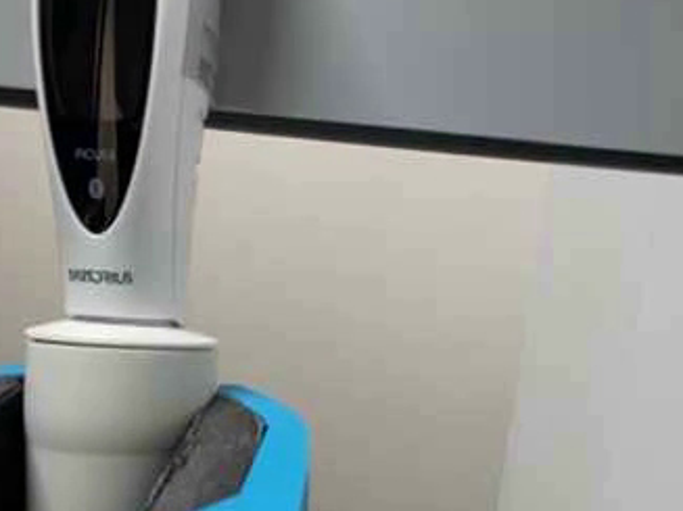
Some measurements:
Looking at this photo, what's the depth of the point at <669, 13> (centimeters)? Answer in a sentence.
In this image, the depth of the point at <669, 13> is roughly 18.5 centimeters.
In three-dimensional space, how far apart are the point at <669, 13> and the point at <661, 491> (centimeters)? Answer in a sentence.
The Euclidean distance from the point at <669, 13> to the point at <661, 491> measures 18.0 centimeters.
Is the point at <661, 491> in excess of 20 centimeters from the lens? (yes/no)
Yes
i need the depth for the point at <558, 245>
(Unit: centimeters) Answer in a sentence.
The distance between the lens and the point at <558, 245> is 46.3 centimeters.
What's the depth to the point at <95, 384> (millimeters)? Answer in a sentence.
From the viewpoint of this photo, the point at <95, 384> is 118 millimeters away.
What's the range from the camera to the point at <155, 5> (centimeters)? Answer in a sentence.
Measured from the camera, the point at <155, 5> is 12.5 centimeters away.
